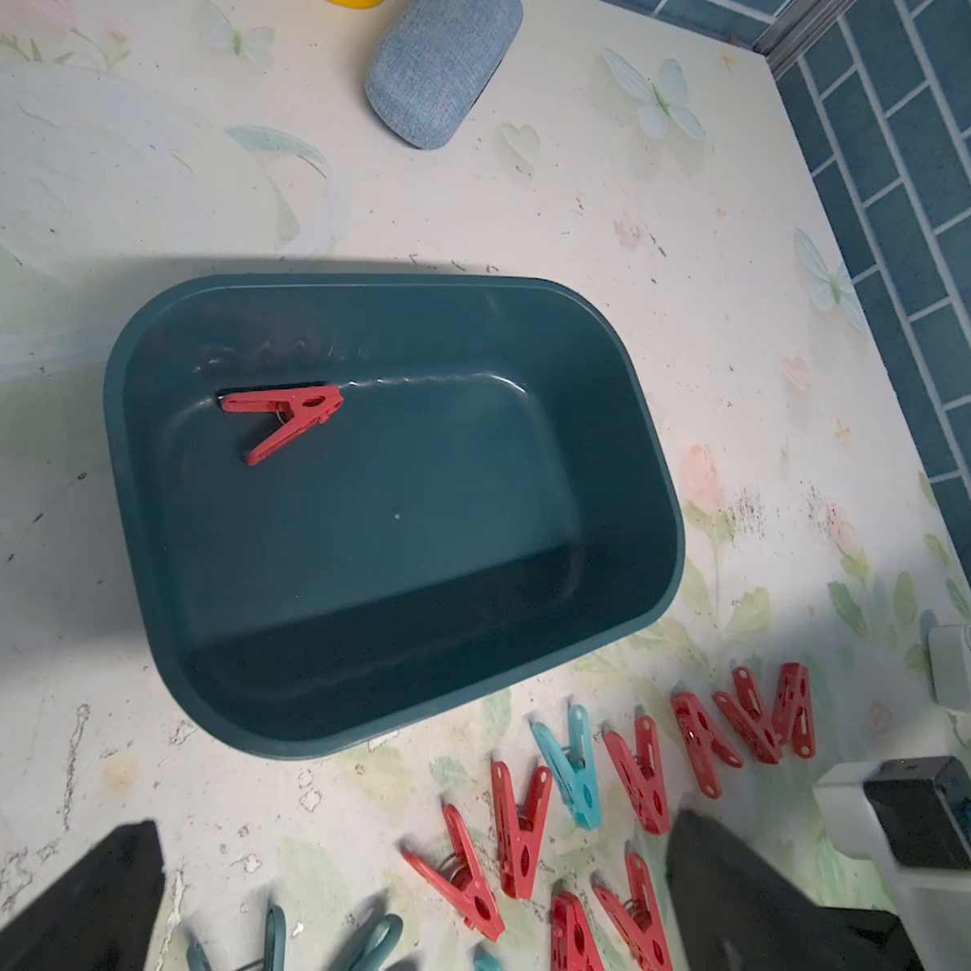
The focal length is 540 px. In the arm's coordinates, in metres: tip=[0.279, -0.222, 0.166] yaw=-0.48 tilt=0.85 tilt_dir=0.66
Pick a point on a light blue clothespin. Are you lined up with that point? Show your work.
Light blue clothespin: at (573, 766)
Spot straight below the gripper: (292, 764)
Error right in the picture ≈ 0.163 m
Error up in the picture ≈ -0.017 m
Picture right, in the arm's axes = (cos(yaw), sin(yaw)) = (cos(-0.48), sin(-0.48)) = (0.887, -0.462)
Picture up, in the arm's axes = (-sin(yaw), cos(yaw)) = (0.462, 0.887)
Move = error right · picture right + error up · picture up = 0.163 · (0.887, -0.462) + (-0.017) · (0.462, 0.887) = (0.137, -0.090) m
Goal = tip + move = (0.279, -0.222) + (0.137, -0.090) = (0.416, -0.312) m
Length of the move = √(0.137² + (-0.090)²) = 0.164 m
Lined up (within 0.02 m)? 0.164 ≥ 0.02, so no
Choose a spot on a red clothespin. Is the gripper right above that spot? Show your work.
Red clothespin: at (303, 406)
Spot straight below the gripper: (292, 764)
Error right in the picture ≈ 0.008 m
Error up in the picture ≈ 0.141 m
Picture right, in the arm's axes = (cos(yaw), sin(yaw)) = (cos(-0.48), sin(-0.48)) = (0.887, -0.462)
Picture up, in the arm's axes = (-sin(yaw), cos(yaw)) = (0.462, 0.887)
Move = error right · picture right + error up · picture up = 0.008 · (0.887, -0.462) + 0.141 · (0.462, 0.887) = (0.072, 0.121) m
Goal = tip + move = (0.279, -0.222) + (0.072, 0.121) = (0.351, -0.101) m
Length of the move = √(0.072² + 0.121²) = 0.141 m
Lined up (within 0.02 m)? 0.141 ≥ 0.02, so no
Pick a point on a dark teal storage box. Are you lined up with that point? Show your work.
Dark teal storage box: at (362, 578)
Spot straight below the gripper: (292, 764)
Error right in the picture ≈ 0.043 m
Error up in the picture ≈ 0.069 m
Picture right, in the arm's axes = (cos(yaw), sin(yaw)) = (cos(-0.48), sin(-0.48)) = (0.887, -0.462)
Picture up, in the arm's axes = (-sin(yaw), cos(yaw)) = (0.462, 0.887)
Move = error right · picture right + error up · picture up = 0.043 · (0.887, -0.462) + 0.069 · (0.462, 0.887) = (0.070, 0.041) m
Goal = tip + move = (0.279, -0.222) + (0.070, 0.041) = (0.349, -0.181) m
Length of the move = √(0.070² + 0.041²) = 0.081 m
Lined up (within 0.02 m)? 0.081 ≥ 0.02, so no
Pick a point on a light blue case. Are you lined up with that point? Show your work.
Light blue case: at (443, 48)
Spot straight below the gripper: (292, 764)
Error right in the picture ≈ 0.072 m
Error up in the picture ≈ 0.359 m
Picture right, in the arm's axes = (cos(yaw), sin(yaw)) = (cos(-0.48), sin(-0.48)) = (0.887, -0.462)
Picture up, in the arm's axes = (-sin(yaw), cos(yaw)) = (0.462, 0.887)
Move = error right · picture right + error up · picture up = 0.072 · (0.887, -0.462) + 0.359 · (0.462, 0.887) = (0.230, 0.285) m
Goal = tip + move = (0.279, -0.222) + (0.230, 0.285) = (0.509, 0.063) m
Length of the move = √(0.230² + 0.285²) = 0.366 m
Lined up (within 0.02 m)? 0.366 ≥ 0.02, so no
